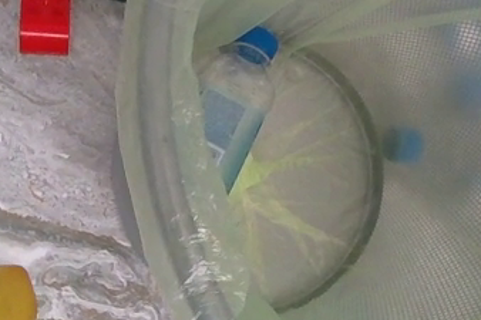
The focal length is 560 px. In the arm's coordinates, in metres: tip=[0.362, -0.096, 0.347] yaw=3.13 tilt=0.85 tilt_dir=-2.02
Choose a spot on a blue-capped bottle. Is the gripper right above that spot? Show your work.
Blue-capped bottle: at (228, 120)
Where the gripper would land: (224, 285)
Offset right in the picture ~ 0.066 m
Offset up in the picture ~ 0.097 m
Picture right, in the arm's axes = (cos(yaw), sin(yaw)) = (cos(3.13), sin(3.13)) = (-1.000, 0.012)
Picture up, in the arm's axes = (-sin(yaw), cos(yaw)) = (-0.012, -1.000)
Move = offset right * picture right + offset up * picture up = 0.066 * (-1.000, 0.012) + 0.097 * (-0.012, -1.000) = (-0.067, -0.096) m
New position = tip + move = (0.362, -0.096) + (-0.067, -0.096) = (0.295, -0.192) m
Length of the move = sqrt((-0.067)**2 + (-0.096)**2) = 0.117 m
Lined up (within 0.02 m)? 0.117 >= 0.02, so no
